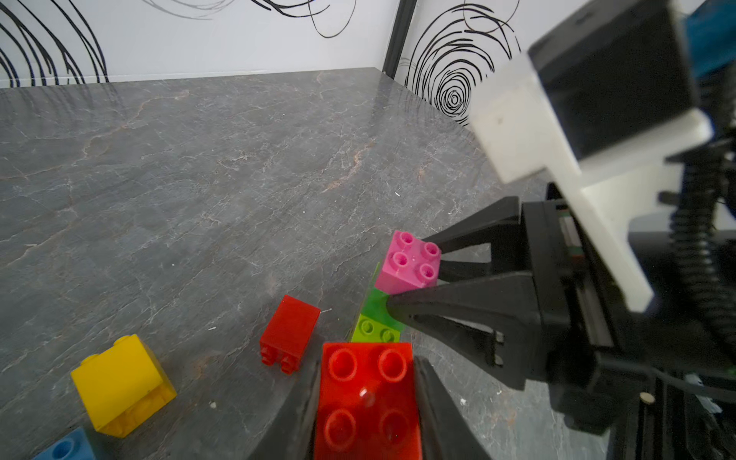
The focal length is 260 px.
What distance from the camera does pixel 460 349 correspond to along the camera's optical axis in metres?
0.145

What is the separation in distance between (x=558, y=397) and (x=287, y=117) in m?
0.467

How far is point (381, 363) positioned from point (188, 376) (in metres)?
0.176

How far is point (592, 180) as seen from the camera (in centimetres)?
7.6

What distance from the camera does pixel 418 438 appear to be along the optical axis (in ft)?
0.252

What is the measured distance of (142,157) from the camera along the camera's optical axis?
30.3 centimetres

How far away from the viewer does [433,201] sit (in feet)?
1.297

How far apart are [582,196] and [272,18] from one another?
59.3 cm

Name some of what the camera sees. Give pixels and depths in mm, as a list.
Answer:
- red brick [368, 402]: 81 mm

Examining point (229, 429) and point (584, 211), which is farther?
point (229, 429)

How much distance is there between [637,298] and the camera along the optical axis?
0.311 feet

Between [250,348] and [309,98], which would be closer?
[250,348]

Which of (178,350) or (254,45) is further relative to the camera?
(254,45)

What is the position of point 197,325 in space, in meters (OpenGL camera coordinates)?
(-0.137, -0.071, -0.208)

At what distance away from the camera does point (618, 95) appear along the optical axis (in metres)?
0.063

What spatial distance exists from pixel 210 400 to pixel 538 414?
0.274 m

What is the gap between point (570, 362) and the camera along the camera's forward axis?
0.103m

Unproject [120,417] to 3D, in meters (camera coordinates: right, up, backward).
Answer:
(-0.138, -0.098, -0.145)
